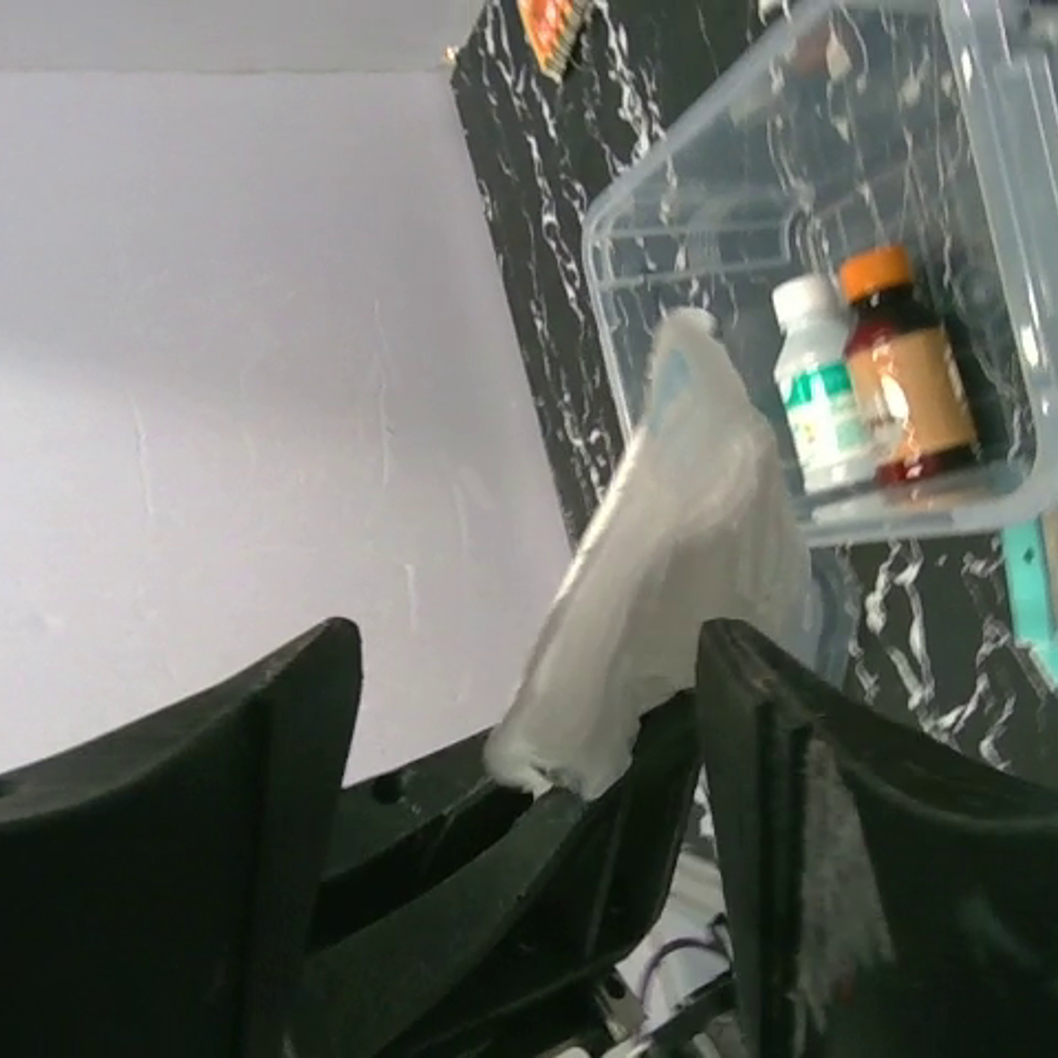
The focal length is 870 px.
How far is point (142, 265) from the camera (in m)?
0.692
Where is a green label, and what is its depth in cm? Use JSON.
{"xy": [821, 408], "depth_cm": 39.8}
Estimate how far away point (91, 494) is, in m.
0.659
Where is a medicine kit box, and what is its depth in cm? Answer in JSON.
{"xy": [717, 210], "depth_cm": 41.5}
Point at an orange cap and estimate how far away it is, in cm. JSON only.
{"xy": [876, 272], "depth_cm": 36.5}
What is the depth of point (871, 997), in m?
0.075
